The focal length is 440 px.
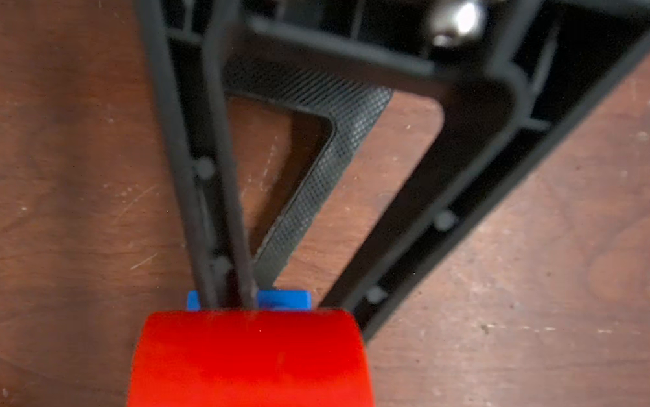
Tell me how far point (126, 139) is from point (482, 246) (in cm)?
12.9

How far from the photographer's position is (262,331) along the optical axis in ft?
0.217

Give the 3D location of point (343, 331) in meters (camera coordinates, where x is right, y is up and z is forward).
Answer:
(0.003, -0.019, 0.068)

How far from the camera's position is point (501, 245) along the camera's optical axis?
0.165 m

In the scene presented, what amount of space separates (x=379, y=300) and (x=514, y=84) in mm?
46

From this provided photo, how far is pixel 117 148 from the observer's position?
0.481ft

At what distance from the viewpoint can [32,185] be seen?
5.53 inches

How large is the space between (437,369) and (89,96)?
0.152 m

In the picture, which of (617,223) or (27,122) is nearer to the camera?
(27,122)

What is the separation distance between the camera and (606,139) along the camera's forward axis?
176mm

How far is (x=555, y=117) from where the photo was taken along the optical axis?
8.1 centimetres

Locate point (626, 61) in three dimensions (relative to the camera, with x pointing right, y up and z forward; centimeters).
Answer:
(4.0, 1.7, 7.2)

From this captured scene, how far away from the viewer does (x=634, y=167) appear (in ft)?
0.578

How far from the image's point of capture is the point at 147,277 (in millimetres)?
143

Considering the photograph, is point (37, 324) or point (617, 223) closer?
point (37, 324)

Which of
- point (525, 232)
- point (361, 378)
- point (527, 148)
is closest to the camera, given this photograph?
point (361, 378)

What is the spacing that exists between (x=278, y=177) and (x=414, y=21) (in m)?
0.088

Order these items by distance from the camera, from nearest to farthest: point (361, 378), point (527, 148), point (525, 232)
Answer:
point (361, 378) → point (527, 148) → point (525, 232)

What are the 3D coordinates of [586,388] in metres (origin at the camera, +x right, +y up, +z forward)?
(0.090, -0.062, 0.165)

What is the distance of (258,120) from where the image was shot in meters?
0.155

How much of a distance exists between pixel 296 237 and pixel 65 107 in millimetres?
92

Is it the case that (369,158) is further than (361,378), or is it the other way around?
(369,158)
